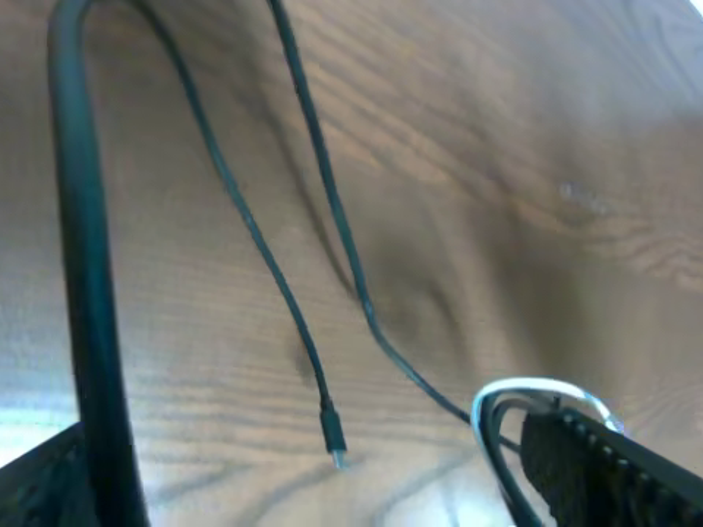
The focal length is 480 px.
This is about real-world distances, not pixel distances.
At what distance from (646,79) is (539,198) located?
0.822 feet

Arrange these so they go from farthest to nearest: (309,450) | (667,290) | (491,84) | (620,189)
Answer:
(667,290) > (620,189) > (491,84) > (309,450)

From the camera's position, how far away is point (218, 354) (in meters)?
0.24

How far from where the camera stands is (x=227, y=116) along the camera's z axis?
0.783 feet

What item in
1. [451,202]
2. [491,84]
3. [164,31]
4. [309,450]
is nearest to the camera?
[164,31]

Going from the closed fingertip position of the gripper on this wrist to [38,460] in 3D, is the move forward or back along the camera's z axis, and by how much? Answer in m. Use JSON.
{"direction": "back", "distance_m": 0.027}

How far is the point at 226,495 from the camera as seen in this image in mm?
242

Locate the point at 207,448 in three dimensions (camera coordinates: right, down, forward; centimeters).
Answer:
(-7.3, 9.4, 23.6)

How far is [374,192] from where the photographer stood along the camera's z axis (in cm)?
29.9

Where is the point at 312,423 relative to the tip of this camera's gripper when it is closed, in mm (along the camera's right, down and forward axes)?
(-16, 59, 179)

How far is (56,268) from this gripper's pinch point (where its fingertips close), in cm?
15.7

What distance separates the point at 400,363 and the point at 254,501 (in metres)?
0.12

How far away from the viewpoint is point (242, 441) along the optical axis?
0.25m

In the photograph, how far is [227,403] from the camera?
0.24 metres

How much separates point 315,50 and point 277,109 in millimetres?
45

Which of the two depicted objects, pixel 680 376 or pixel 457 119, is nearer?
pixel 457 119

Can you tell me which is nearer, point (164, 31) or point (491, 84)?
point (164, 31)

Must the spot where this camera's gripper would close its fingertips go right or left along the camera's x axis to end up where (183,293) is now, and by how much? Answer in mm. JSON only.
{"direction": "left", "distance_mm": 75}

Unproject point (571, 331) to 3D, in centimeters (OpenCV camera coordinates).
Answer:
(20.1, 6.3, 44.7)

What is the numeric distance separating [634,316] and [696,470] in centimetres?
29.0

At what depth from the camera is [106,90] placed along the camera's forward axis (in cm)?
20.4

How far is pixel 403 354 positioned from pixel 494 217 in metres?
0.13

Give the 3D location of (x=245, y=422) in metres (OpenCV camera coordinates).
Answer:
(-0.056, 0.084, 0.248)

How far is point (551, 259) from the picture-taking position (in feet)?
1.39

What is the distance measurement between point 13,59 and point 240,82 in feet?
0.33

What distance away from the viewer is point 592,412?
1.548 ft

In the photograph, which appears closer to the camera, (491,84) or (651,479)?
(651,479)
